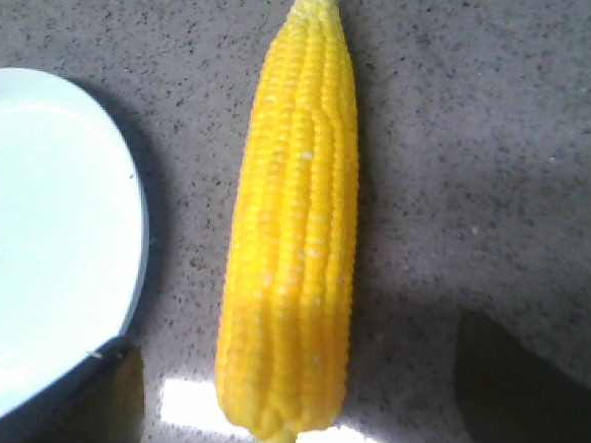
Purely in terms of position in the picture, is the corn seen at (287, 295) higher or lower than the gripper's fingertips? higher
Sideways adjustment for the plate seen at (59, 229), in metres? 0.122 metres to the left
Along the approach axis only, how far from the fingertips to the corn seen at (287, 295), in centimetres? 5.4 centimetres
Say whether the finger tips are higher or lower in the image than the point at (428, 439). higher
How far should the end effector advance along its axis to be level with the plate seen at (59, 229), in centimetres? 14.0 centimetres
